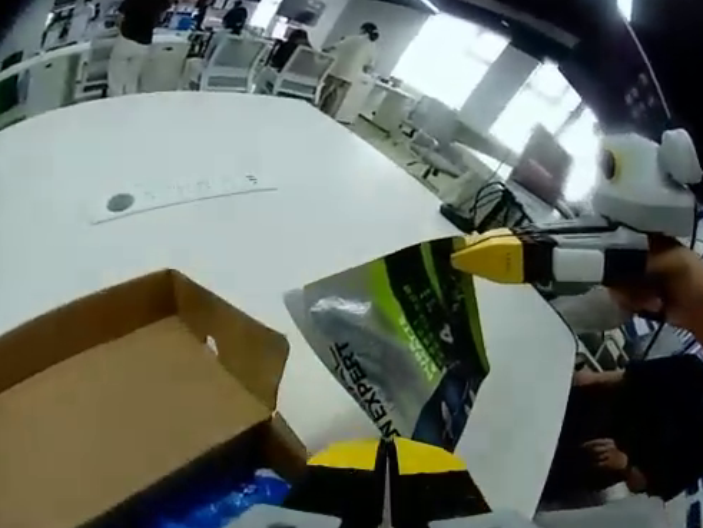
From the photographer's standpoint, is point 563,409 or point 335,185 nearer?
point 563,409

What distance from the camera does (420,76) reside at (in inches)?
157.18

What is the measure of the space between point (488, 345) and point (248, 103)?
858mm

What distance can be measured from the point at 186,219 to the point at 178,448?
0.980ft

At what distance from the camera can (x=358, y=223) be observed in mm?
481

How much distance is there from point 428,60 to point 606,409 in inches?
193.86

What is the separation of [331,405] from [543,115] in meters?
4.438

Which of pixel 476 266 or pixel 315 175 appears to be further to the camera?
pixel 315 175

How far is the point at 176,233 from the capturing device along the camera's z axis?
12.22 inches

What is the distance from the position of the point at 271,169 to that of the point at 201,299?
0.371 m

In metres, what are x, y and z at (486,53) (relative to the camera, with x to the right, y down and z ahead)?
(1.809, -3.193, 3.322)

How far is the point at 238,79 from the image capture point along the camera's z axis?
2032 millimetres

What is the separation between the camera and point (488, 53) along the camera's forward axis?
3.299 meters

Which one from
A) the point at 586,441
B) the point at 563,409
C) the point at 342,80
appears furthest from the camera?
the point at 342,80

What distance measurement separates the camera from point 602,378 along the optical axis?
0.693 meters

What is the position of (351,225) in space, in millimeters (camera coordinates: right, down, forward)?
(-1, -60, 468)

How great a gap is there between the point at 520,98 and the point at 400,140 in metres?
1.858

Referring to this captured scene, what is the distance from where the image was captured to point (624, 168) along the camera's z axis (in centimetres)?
12.3

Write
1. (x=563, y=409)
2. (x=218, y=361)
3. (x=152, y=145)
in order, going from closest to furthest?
(x=218, y=361)
(x=563, y=409)
(x=152, y=145)

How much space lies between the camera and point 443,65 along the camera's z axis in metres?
3.752

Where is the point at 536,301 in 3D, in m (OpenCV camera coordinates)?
(0.412, 0.076, 0.581)

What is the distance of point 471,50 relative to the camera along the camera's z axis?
11.275 ft

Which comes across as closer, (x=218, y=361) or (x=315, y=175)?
(x=218, y=361)
